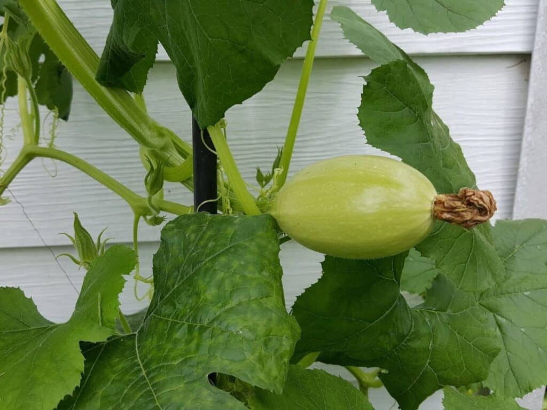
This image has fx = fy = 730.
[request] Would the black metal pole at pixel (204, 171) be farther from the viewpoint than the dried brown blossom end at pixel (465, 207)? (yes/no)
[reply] Yes.
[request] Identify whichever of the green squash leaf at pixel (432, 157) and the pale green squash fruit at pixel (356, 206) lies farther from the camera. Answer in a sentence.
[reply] Checking the green squash leaf at pixel (432, 157) against the pale green squash fruit at pixel (356, 206), the farther from the camera turns out to be the green squash leaf.
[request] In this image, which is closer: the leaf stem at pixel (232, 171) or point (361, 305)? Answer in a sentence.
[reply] Comparing the leaf stem at pixel (232, 171) and point (361, 305), the smaller distance from the camera belongs to the leaf stem at pixel (232, 171).
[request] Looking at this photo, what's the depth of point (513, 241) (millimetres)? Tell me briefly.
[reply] The camera is separated from point (513, 241) by 732 mm.
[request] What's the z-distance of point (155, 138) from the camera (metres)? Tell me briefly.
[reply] Point (155, 138) has a depth from the camera of 0.608 m.
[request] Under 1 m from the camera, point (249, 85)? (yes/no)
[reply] Yes.
